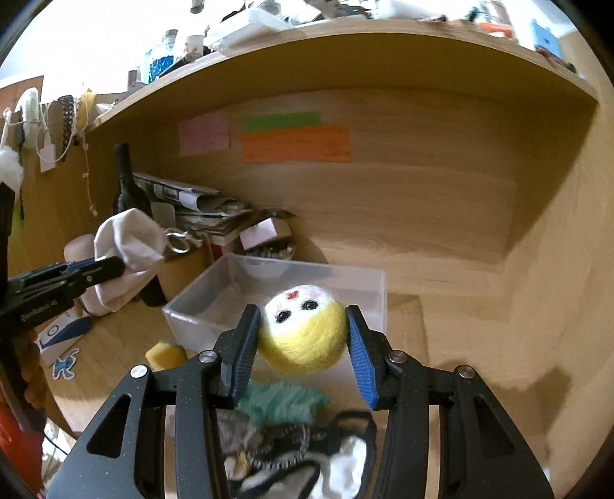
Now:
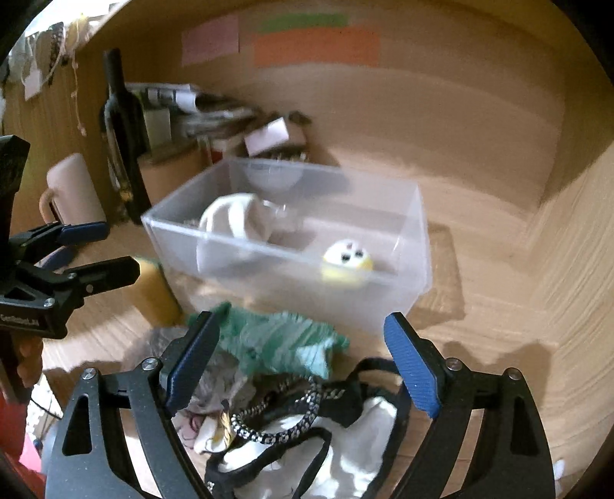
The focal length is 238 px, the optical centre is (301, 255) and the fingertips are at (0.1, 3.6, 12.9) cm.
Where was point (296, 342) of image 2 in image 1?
[290, 402]
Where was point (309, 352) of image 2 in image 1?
[299, 408]
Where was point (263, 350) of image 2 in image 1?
[267, 408]
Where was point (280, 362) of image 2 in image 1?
[279, 416]
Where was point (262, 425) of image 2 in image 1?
[269, 459]
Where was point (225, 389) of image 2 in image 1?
[241, 436]
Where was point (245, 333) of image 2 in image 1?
[253, 398]
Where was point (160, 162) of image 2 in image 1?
[171, 259]
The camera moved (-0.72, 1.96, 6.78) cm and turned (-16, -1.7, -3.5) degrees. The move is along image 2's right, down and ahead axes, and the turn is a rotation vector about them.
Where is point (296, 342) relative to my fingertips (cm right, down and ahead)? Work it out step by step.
Match in image 1: (290, 402)
Lens distortion: too large to triangulate
Depth: about 13.4 cm
Right of the camera: about -0.3 cm
Down from the camera: about 5.1 cm
From the fingertips = (right, down, depth) - fingertips = (-0.3, 5.1, 13.4) - (0.1, 3.6, 12.9) = (-0.4, 1.5, 0.5) cm
Between the fingers? maybe
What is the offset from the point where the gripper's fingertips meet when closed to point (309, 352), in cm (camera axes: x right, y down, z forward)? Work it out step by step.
Match in image 1: (299, 408)
Lens distortion: too large to triangulate
Depth: about 12.5 cm
Right of the camera: about 0.4 cm
Down from the camera: about 5.4 cm
From the fingertips = (right, down, depth) - fingertips = (0.4, 5.4, 12.5) - (0.1, 3.6, 12.9) = (0.3, 1.8, -0.4) cm
Between the fingers? maybe
